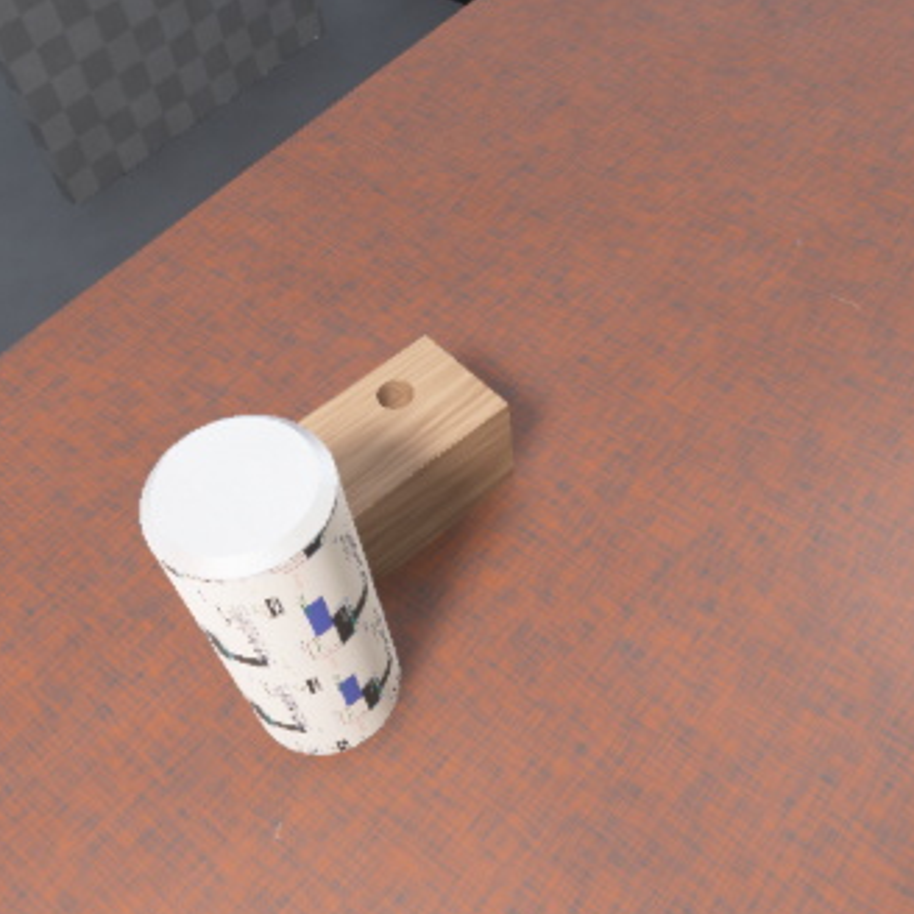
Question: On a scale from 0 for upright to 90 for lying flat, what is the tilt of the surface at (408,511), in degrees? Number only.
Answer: 0

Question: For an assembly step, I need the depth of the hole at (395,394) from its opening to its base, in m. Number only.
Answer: 0.012

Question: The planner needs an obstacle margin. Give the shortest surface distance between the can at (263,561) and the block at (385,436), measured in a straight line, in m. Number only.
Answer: 0.016

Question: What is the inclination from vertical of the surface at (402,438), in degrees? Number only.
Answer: 90

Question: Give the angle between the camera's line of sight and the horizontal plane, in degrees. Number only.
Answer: 54

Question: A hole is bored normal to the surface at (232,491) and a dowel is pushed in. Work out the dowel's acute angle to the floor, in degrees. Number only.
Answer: 90

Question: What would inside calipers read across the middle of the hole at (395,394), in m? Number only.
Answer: 0.015

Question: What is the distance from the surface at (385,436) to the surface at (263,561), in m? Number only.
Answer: 0.131

